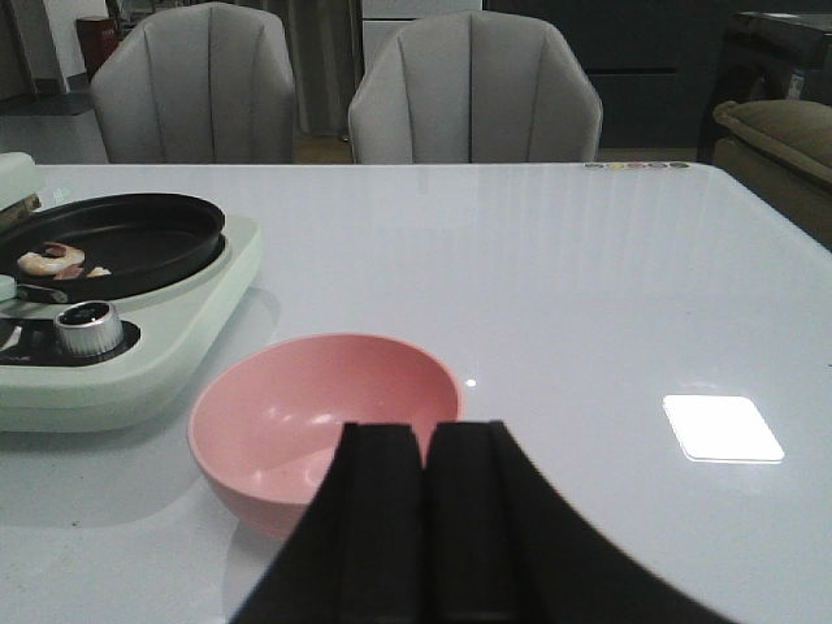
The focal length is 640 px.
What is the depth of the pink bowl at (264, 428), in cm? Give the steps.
True size ≈ 13.1 cm
Edges: (208, 480), (427, 353)
Size in pixels = √((427 − 208)² + (480 − 353)²) = 253 px
Distance = focal length × true size ÷ size in pixels = 640 × 13.1 ÷ 253 = 33.1 cm
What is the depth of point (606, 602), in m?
0.067
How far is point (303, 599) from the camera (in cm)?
7.0
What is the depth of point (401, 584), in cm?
7.3
